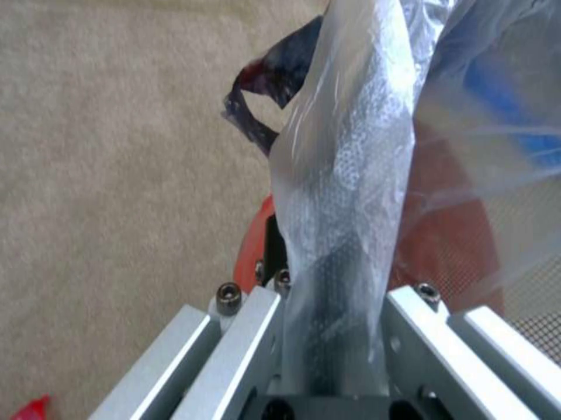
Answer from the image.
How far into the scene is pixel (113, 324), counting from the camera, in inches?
I'd say 15 in.
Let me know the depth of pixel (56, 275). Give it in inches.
15 in or so.
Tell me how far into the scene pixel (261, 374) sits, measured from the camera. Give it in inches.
Estimated at 3 in.
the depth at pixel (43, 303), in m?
Roughly 0.37 m from the viewpoint.
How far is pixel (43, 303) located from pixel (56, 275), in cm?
Looks like 3 cm.
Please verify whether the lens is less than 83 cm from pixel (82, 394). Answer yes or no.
Yes
